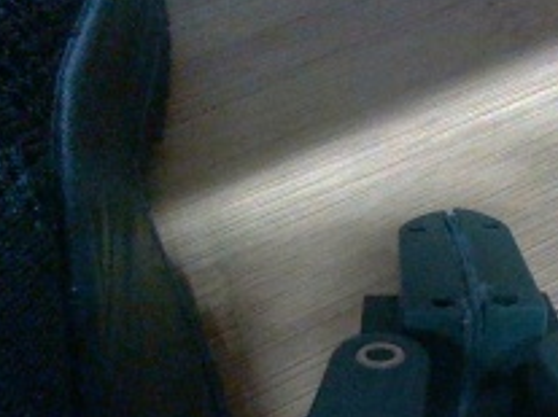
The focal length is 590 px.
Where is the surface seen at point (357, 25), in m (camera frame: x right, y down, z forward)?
(0.021, -0.048, 0.156)

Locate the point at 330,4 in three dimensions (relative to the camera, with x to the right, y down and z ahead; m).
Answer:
(0.015, -0.056, 0.163)

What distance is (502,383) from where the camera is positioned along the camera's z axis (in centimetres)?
7.3

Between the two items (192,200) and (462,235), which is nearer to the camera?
(462,235)

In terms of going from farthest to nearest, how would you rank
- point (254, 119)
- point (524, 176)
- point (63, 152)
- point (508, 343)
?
1. point (254, 119)
2. point (524, 176)
3. point (63, 152)
4. point (508, 343)

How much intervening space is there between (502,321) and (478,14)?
10.5 centimetres

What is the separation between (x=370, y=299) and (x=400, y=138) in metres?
0.056

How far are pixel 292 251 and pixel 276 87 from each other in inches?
1.85

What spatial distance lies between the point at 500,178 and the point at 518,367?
6.0 centimetres

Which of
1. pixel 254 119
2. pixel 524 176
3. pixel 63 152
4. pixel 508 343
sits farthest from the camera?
pixel 254 119

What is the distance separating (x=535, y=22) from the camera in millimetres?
144

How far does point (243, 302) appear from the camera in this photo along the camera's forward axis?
0.121 m

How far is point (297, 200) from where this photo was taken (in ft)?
0.430

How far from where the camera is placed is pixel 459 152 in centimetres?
12.8

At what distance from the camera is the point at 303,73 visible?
0.151 meters

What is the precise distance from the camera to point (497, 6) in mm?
149

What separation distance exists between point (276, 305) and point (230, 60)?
71mm

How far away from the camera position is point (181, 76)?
159mm

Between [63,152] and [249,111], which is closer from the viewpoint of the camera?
[63,152]

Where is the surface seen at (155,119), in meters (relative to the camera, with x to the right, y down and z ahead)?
(-0.029, -0.021, 0.153)

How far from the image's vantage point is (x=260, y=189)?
135 mm

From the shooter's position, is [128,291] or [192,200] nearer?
[128,291]

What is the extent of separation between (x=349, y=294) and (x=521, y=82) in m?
0.068
